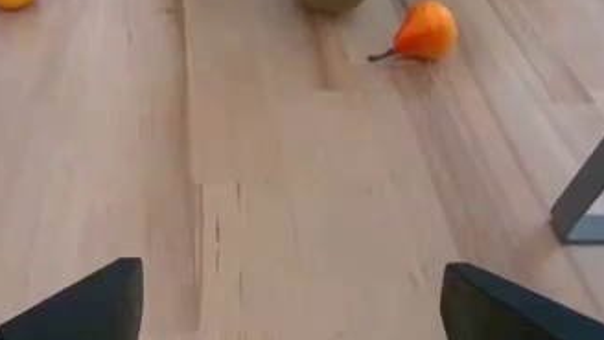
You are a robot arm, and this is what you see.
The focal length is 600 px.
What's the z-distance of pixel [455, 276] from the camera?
Close to 10.7 centimeters.
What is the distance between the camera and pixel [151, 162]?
27.0 centimeters from the camera.
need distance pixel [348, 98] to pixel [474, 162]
Roughly 7.1 centimeters.
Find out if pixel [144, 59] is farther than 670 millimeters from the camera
No
